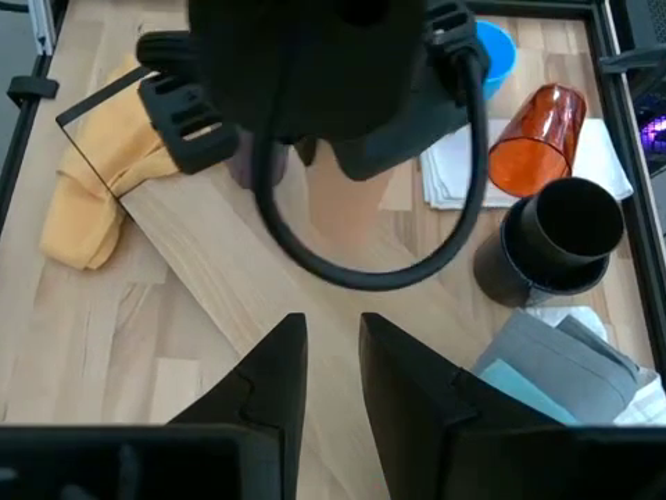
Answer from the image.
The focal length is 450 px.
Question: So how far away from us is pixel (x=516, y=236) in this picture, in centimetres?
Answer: 44.1 cm

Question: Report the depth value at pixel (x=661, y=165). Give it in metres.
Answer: 1.141 m

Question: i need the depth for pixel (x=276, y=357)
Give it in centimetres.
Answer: 7.8 cm

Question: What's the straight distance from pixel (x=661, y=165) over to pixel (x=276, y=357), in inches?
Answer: 52.9 in

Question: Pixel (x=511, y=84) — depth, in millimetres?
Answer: 616 mm

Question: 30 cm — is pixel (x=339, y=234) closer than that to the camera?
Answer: nope

